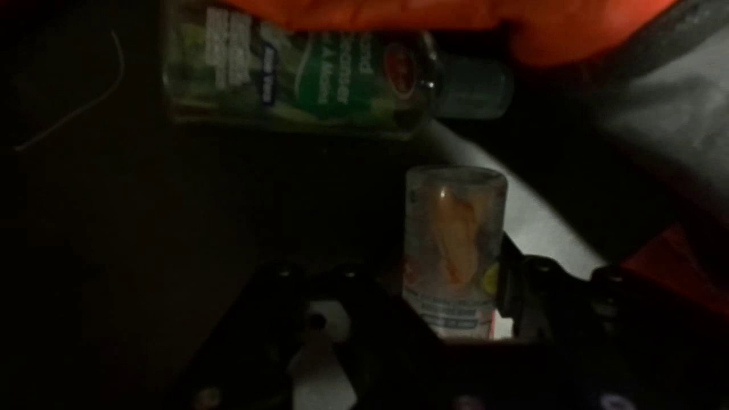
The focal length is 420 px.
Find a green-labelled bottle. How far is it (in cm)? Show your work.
Pixel: (319, 79)
Opposite edges: (163, 58), (512, 91)
Span in pixels = sqrt((512 - 163)^2 + (91 - 58)^2) = 351 px
Real span ≈ 11.5 cm
Distance = focal length * real span / span in pixels = 420 * 11.5 / 351 = 13.8 cm
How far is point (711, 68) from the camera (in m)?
0.098
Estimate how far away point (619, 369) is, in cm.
7.7
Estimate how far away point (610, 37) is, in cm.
9.0
